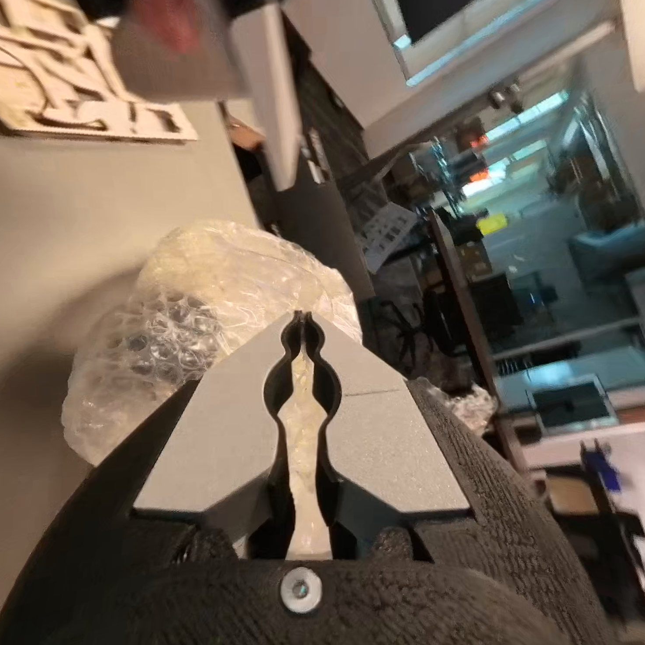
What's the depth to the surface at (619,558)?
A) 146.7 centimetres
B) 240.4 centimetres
A
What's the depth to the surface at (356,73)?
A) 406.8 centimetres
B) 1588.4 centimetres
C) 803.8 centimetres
A
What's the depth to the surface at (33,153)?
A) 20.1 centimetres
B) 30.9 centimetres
A
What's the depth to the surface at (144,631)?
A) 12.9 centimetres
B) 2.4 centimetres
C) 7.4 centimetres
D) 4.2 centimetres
D
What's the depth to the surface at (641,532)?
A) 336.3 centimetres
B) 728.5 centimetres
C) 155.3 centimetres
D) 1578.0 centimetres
A
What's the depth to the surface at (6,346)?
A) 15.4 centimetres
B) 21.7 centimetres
A
